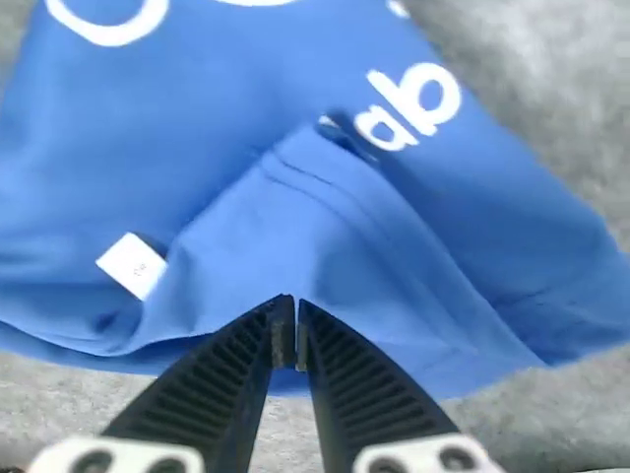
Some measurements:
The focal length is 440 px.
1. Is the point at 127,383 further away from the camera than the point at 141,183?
yes
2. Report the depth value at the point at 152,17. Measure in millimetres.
about 104 mm
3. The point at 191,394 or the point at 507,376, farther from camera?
the point at 507,376
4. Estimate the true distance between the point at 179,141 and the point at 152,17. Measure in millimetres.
about 29 mm
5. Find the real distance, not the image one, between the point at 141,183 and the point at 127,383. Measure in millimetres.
about 122 mm
